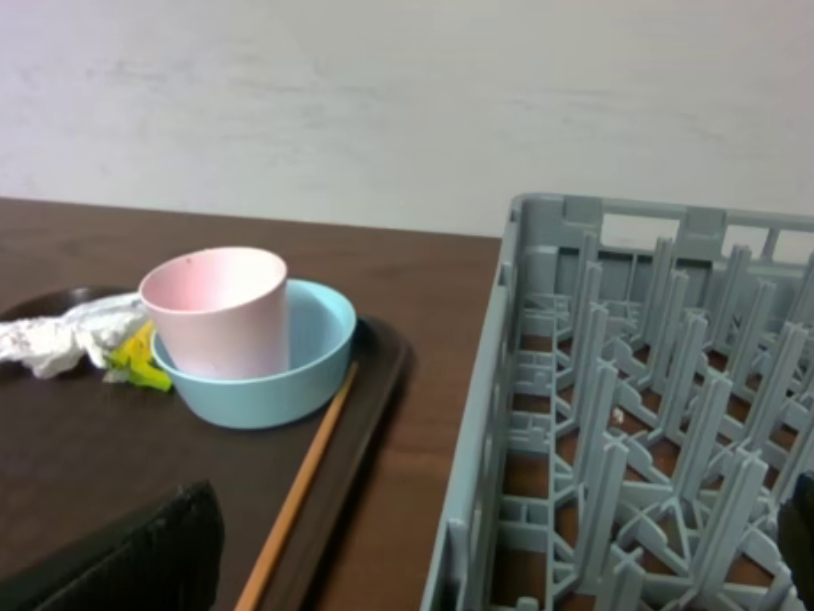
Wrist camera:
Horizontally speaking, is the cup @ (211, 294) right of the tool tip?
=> No.
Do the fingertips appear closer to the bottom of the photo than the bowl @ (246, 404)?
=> Yes.
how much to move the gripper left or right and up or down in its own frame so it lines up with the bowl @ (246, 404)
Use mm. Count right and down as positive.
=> -140, 109
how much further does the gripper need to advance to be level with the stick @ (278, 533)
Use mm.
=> 136
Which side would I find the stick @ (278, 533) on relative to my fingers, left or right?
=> left
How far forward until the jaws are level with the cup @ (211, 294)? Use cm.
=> 24.8
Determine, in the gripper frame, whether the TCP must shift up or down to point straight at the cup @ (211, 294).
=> down
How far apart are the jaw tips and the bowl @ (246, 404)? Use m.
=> 0.268
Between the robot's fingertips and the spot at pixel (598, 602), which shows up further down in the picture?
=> The spot at pixel (598, 602).
